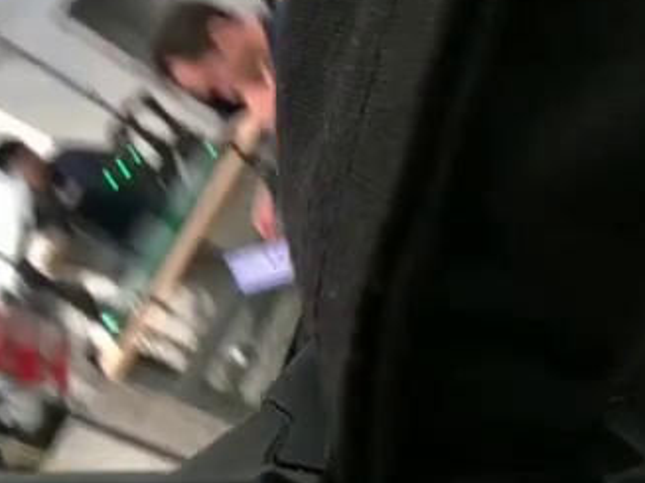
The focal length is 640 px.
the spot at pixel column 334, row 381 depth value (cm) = 6
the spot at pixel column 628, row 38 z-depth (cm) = 6
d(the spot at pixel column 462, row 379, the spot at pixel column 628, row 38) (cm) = 4
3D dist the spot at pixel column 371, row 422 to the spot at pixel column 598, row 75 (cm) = 4
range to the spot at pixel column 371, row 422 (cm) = 6
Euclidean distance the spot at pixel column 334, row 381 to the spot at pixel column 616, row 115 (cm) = 4
